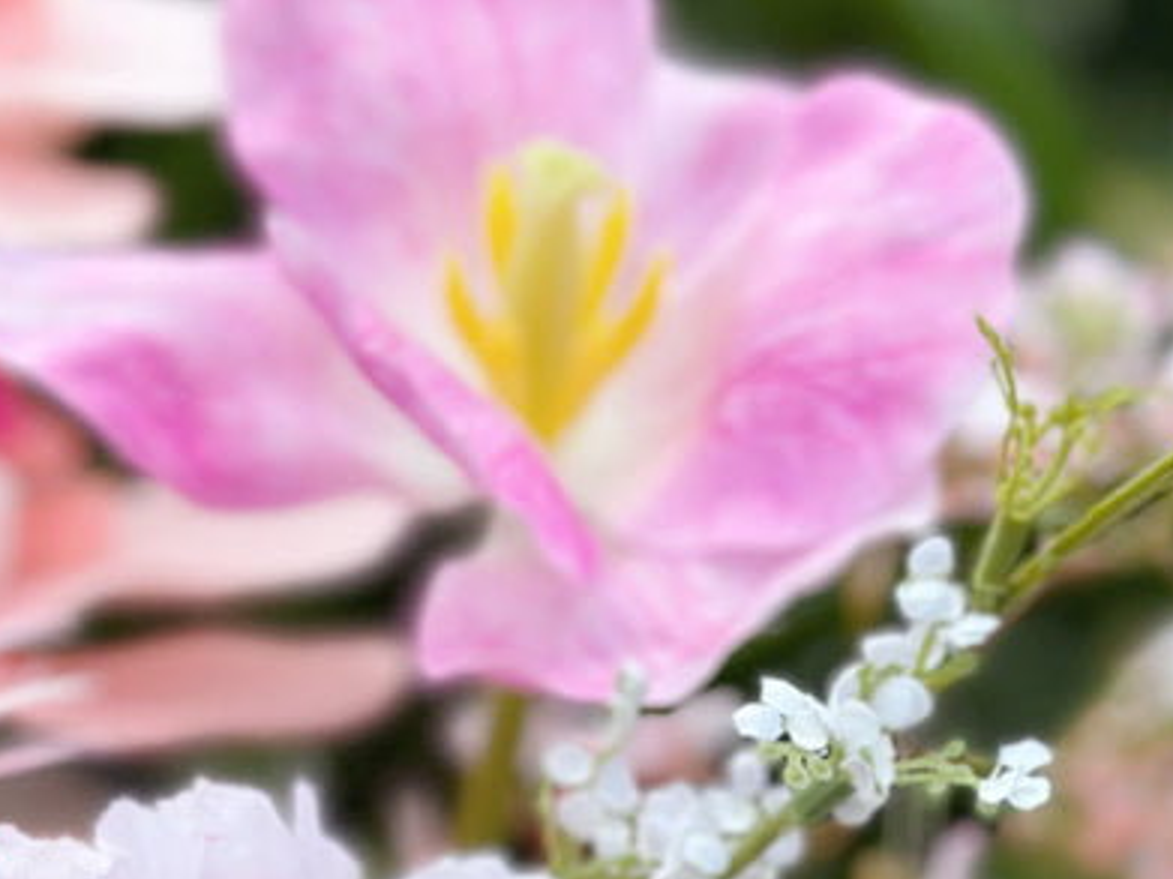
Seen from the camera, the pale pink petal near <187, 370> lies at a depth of 39.1 centimetres.
